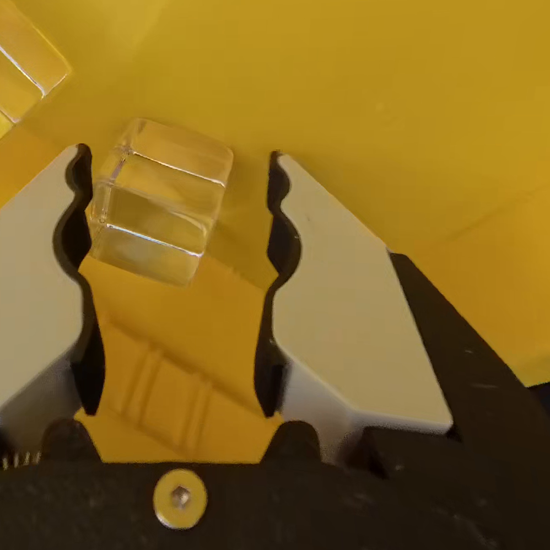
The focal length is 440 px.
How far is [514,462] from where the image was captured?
7.0 centimetres

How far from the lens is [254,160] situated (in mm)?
155

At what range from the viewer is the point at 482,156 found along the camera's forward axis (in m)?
0.15

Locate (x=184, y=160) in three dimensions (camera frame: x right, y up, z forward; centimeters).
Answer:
(-3.0, 3.8, 13.8)

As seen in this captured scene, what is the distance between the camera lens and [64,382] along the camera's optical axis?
0.07 m

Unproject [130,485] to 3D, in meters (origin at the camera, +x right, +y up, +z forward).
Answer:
(-0.018, -0.024, 0.054)

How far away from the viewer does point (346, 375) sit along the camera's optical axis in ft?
0.25

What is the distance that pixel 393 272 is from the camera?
0.309 feet

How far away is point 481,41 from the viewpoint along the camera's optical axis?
123 millimetres

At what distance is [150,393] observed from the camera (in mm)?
146

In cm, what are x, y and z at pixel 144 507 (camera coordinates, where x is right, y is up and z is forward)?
(-1.5, -2.5, 5.3)

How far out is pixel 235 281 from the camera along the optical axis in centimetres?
18.2
